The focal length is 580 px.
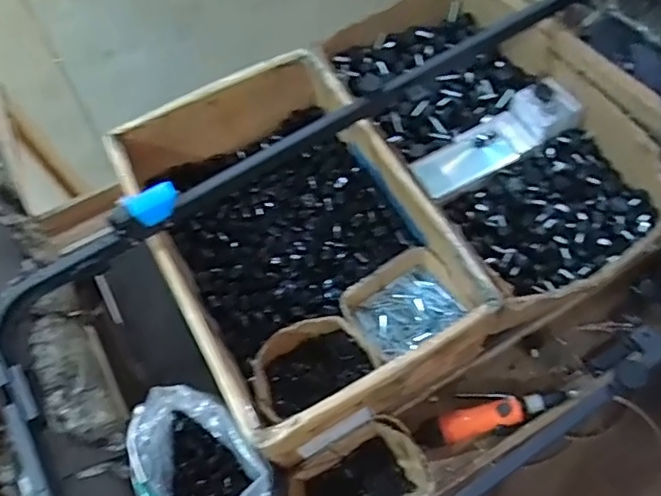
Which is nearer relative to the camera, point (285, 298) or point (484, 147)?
point (285, 298)

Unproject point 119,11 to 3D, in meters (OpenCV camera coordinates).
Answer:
(-0.752, -0.844, 2.134)

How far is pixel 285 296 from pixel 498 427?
1.180 feet

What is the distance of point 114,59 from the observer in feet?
7.298

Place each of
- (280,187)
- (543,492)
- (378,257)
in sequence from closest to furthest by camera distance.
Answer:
1. (378,257)
2. (280,187)
3. (543,492)

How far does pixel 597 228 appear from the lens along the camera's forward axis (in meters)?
0.842

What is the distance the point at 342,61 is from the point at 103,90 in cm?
157.5

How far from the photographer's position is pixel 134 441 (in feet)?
2.144

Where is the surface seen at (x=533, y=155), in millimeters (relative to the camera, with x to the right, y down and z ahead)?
(338, -153, 940)

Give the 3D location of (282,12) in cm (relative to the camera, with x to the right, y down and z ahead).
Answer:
(-15.5, -77.3, 192.3)

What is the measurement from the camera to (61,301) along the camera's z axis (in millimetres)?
754

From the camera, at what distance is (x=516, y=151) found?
3.123 ft

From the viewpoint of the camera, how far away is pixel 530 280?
0.840m

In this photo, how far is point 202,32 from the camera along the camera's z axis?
1.987m

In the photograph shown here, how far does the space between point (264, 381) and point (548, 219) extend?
482 mm

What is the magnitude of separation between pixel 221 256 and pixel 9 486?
1.342 feet

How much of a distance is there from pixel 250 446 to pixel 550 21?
0.782 metres

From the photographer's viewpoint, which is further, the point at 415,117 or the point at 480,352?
the point at 415,117

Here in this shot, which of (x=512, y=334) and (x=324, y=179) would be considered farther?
(x=324, y=179)

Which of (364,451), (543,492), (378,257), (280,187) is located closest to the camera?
(364,451)

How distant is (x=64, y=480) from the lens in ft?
2.066

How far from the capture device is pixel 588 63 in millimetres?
887

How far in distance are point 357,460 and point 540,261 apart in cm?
39.1
